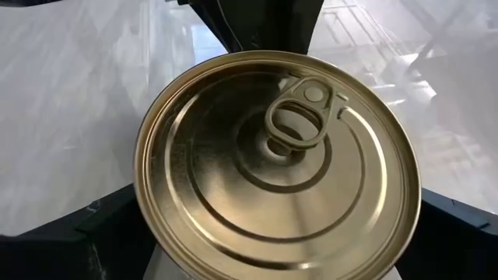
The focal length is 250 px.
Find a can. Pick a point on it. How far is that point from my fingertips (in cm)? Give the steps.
Where the fingertips would meet: pixel (273, 183), depth ~ 10.9 cm
Can: pixel (277, 181), depth ~ 7.1 cm
Ahead = object depth - fingertip depth = 7.1 - 10.9 = -3.8 cm
Right of the fingertips ~ -0.2 cm
Down from the fingertips ~ -0.7 cm
Straight-line distance = sqrt(ahead**2 + right**2 + down**2) = sqrt((-3.8)**2 + (-0.2)**2 + (-0.7)**2) = 3.9 cm
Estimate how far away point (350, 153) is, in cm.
7.2
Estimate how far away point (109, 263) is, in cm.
6.4
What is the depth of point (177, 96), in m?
0.073
